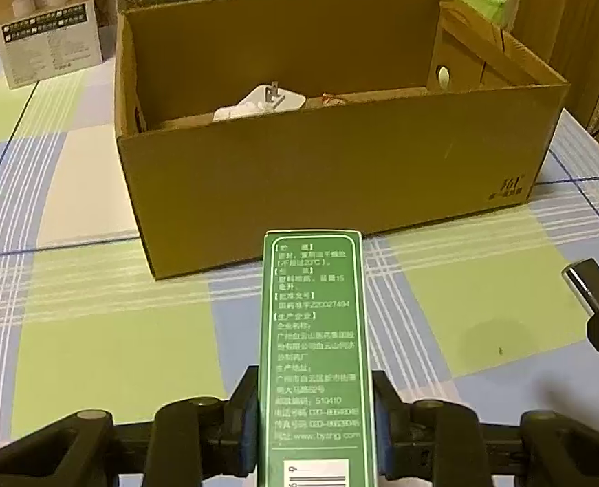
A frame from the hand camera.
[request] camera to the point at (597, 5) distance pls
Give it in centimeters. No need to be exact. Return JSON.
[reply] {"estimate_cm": 85}
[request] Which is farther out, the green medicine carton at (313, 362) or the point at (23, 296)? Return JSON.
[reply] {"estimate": "point at (23, 296)"}
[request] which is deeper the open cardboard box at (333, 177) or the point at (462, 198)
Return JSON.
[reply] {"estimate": "point at (462, 198)"}
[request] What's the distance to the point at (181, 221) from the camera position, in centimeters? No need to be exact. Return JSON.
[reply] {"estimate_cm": 34}
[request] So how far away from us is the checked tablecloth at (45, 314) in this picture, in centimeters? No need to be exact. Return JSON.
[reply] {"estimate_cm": 35}
